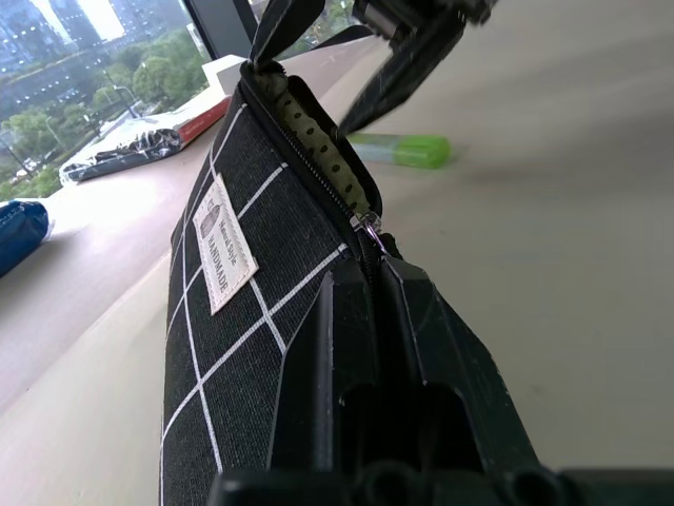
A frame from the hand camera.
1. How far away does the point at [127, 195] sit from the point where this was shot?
Approximately 0.469 m
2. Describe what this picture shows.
Black gripper jaws are at the open zipper of a black pouch with white grid lines, on a pale surface beside a window.
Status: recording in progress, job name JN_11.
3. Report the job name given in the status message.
The job name is JN_11.
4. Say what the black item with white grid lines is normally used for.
It is normally used for holding pens and other small items.
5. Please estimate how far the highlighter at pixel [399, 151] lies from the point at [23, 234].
Approximately 0.386 m
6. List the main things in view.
Zippered pouch, green-capped pen, gripper jaws, packages, window
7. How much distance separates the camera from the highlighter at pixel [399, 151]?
Approximately 0.291 m
